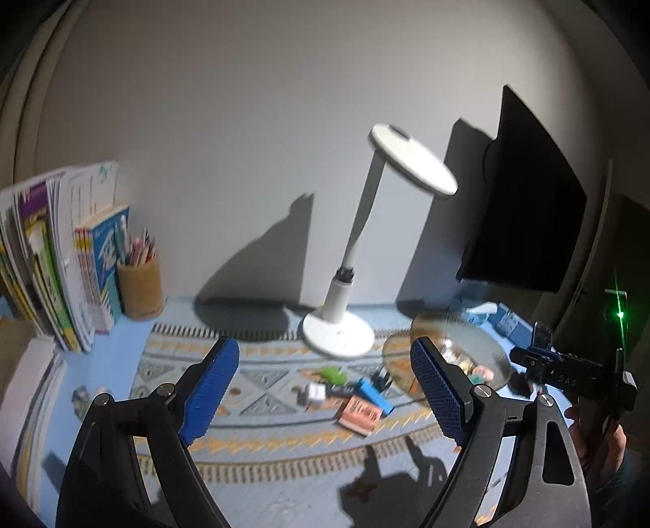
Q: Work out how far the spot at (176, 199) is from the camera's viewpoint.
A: Maybe 0.406 meters.
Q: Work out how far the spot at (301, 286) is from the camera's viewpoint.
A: Maybe 0.567 meters.
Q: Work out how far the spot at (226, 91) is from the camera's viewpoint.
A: Maybe 0.340 meters.
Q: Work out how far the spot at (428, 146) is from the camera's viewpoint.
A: Maybe 0.488 meters.
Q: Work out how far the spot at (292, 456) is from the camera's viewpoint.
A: Maybe 0.260 meters.
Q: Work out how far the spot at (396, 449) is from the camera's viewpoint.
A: Maybe 0.292 meters.
